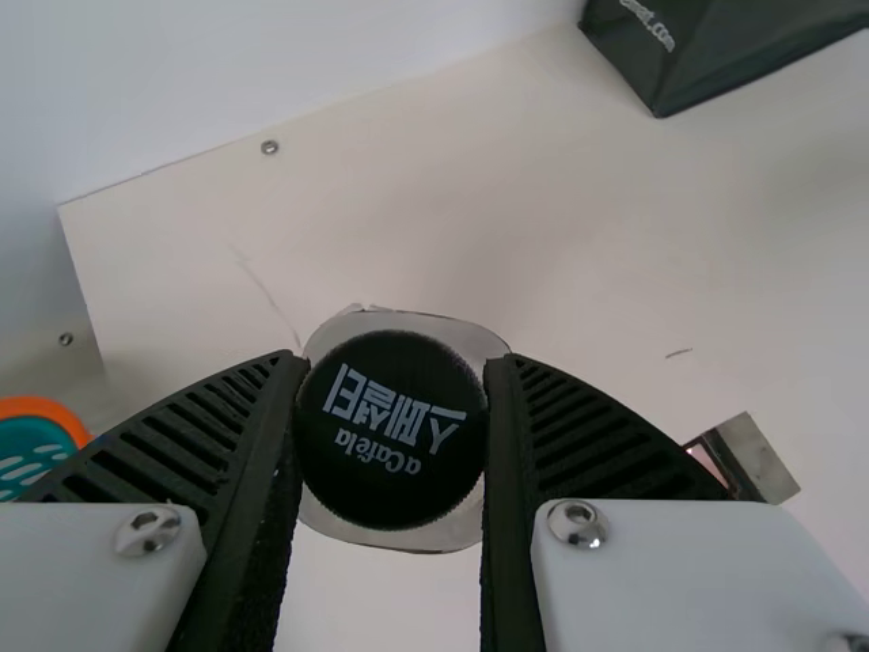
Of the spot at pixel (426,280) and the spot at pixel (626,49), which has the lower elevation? It's the spot at pixel (426,280).
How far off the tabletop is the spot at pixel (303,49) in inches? Its height is 2.5 in.
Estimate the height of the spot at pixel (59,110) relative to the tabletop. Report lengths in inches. Its height is 3.1 in.
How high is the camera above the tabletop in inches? The camera is at 14.2 in.
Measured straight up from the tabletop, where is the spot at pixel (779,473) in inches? Its height is 0.0 in.
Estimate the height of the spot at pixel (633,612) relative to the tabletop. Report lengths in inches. Its height is 11.7 in.
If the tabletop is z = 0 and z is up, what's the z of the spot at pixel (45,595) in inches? It's 11.6 in up.
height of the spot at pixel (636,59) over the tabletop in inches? Its height is 1.0 in.
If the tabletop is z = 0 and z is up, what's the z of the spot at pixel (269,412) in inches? Its height is 10.3 in.
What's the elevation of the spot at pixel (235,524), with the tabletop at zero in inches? Its height is 11.0 in.
